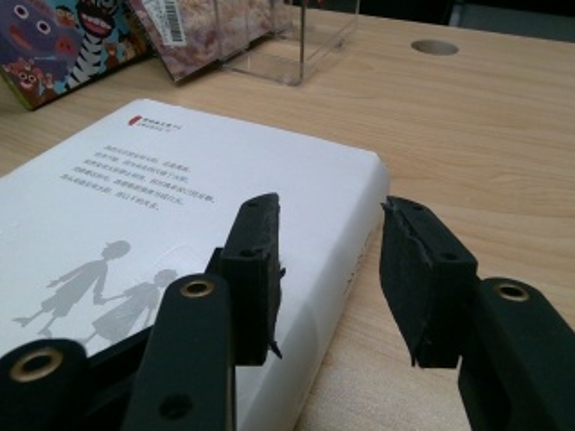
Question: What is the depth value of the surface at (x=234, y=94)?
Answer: The surface at (x=234, y=94) appears at a camera distance of 12.6 inches.

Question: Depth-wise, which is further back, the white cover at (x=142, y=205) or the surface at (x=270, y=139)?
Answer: Of the white cover at (x=142, y=205) and the surface at (x=270, y=139), the one sitting further away is the surface at (x=270, y=139).

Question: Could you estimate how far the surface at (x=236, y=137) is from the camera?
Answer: The distance from the camera to the surface at (x=236, y=137) is 7.6 inches.

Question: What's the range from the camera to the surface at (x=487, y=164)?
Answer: The image puts the surface at (x=487, y=164) at a depth of 9.6 inches.

